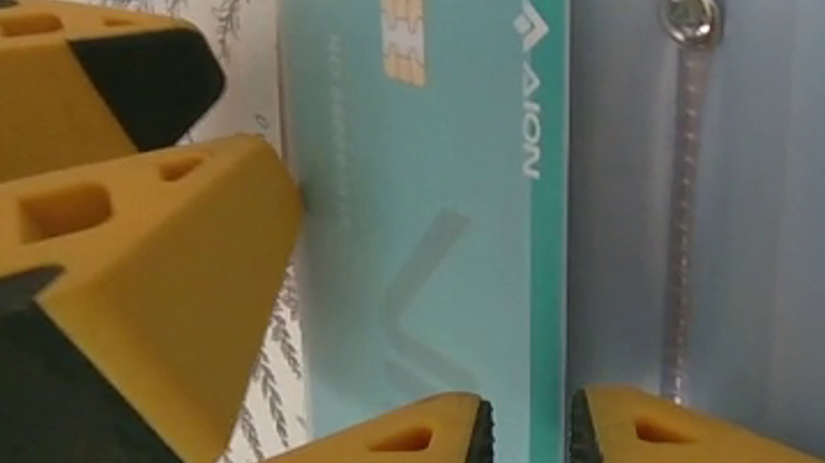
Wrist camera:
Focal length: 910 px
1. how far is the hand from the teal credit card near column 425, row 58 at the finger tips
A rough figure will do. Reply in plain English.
From the fingertips, the distance to the teal credit card near column 425, row 58 comes to 5 centimetres.
